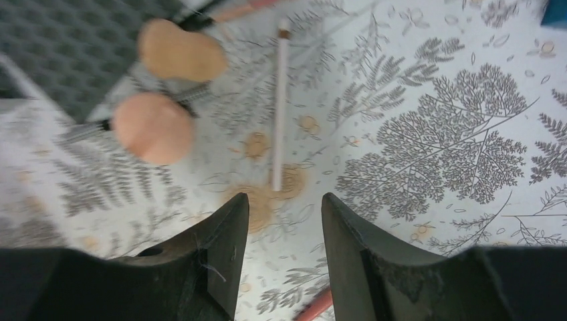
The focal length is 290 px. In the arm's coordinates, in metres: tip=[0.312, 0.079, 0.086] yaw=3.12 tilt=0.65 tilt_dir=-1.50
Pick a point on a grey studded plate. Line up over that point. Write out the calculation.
Grey studded plate: pixel (67, 38)
Where the gripper would land: (293, 162)
Gap right in the image: about -0.167 m
Gap up in the image: about 0.094 m
Image right, in the arm's axes = (cos(yaw), sin(yaw)) = (cos(3.12), sin(3.12)) = (-1.000, 0.022)
Image up, in the arm's axes = (-sin(yaw), cos(yaw)) = (-0.022, -1.000)
Move = gap right * image right + gap up * image up = -0.167 * (-1.000, 0.022) + 0.094 * (-0.022, -1.000) = (0.165, -0.098) m
New position = tip + move = (0.312, 0.079) + (0.165, -0.098) = (0.477, -0.019) m
Length of the move = sqrt(0.165^2 + (-0.098)^2) = 0.192 m
Lined up before the move (within 0.02 m)? 0.192 >= 0.02, so no
